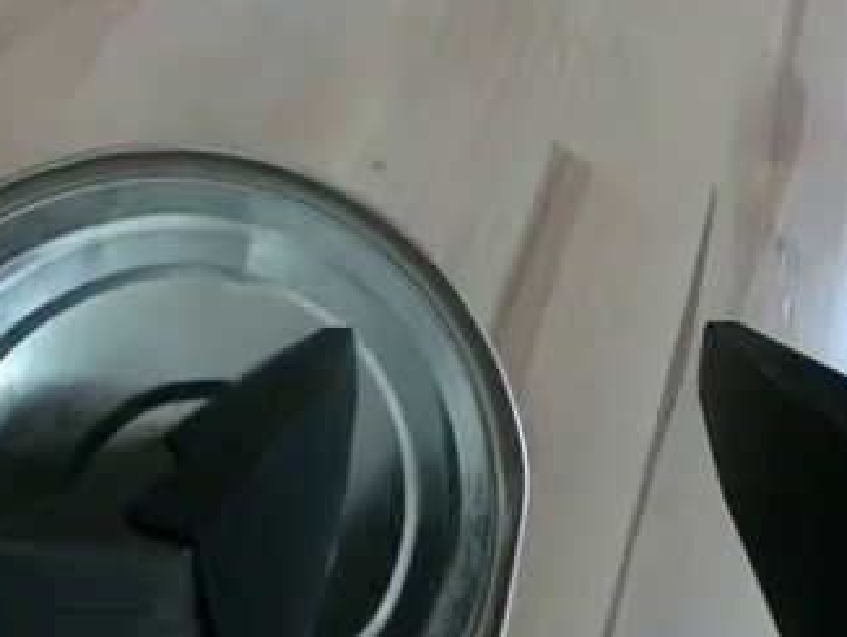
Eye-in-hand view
Q: Going 7 cm along the direction the fingers point: short of the can at (115, 276) still? Yes or no?
A: no
Q: Which way is the can at (115, 276) from the gripper, left or right? Tell me briefly.
A: left
